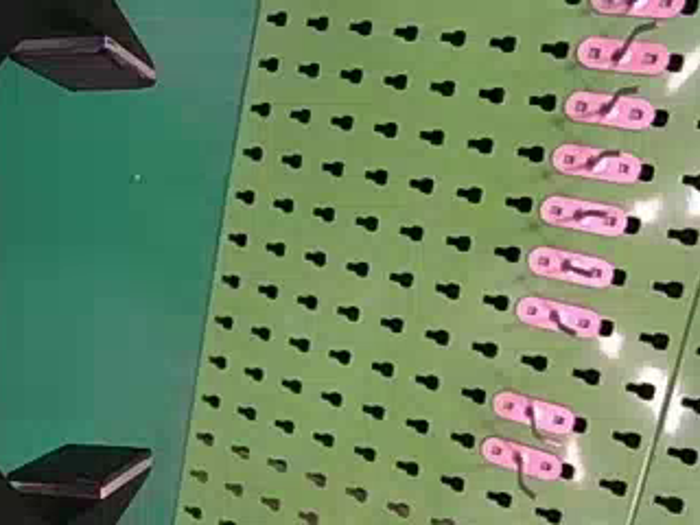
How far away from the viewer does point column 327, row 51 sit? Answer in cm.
around 54.0 centimeters
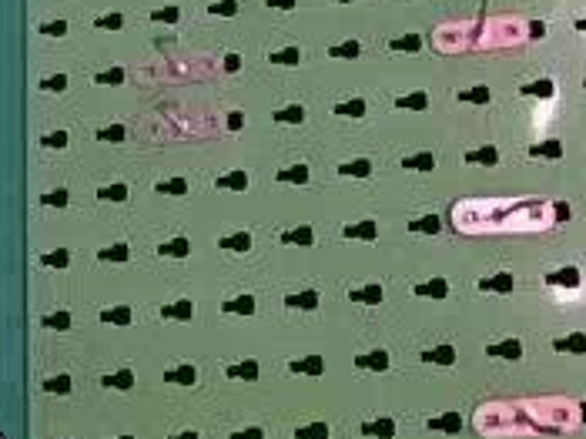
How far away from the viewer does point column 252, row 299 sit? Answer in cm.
around 58.8 centimeters
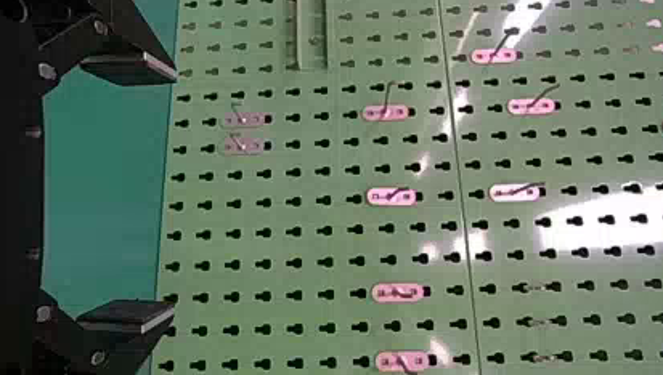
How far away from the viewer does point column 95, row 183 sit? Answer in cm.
around 44.4 centimeters
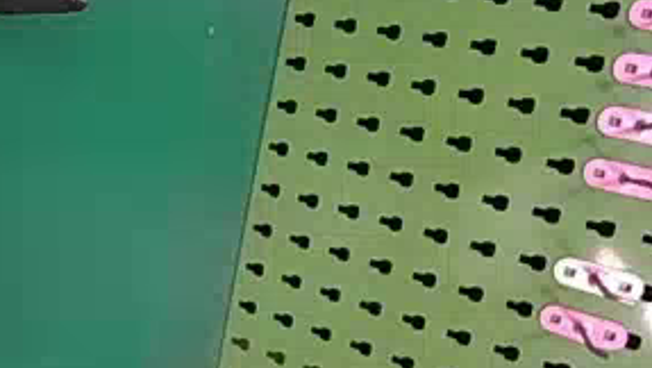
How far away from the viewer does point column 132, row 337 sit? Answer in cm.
around 46.5 centimeters
